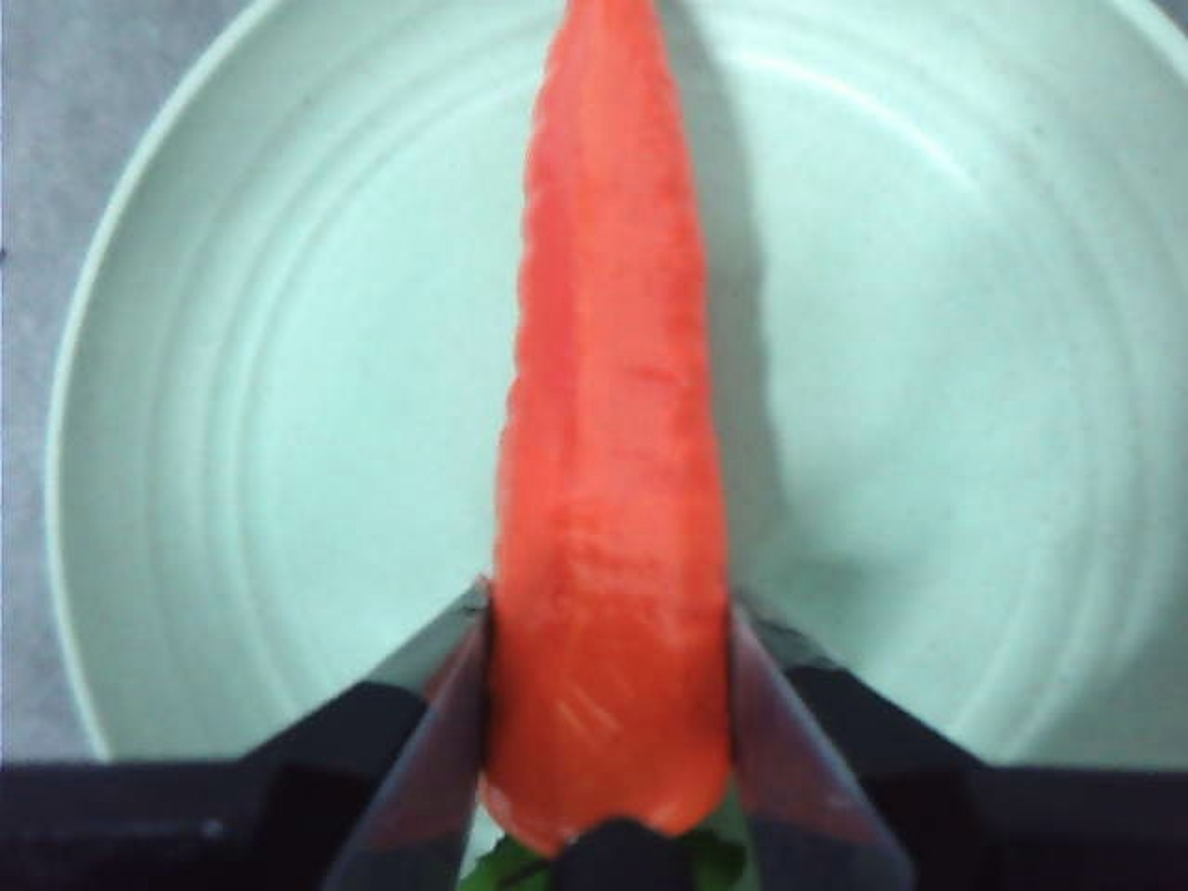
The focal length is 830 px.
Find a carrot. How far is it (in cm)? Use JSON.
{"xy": [604, 446], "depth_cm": 11.4}
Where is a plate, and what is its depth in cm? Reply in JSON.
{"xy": [240, 372], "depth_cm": 17.0}
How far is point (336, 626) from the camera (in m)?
0.160
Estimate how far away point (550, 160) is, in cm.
13.0
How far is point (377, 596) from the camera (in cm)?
15.9
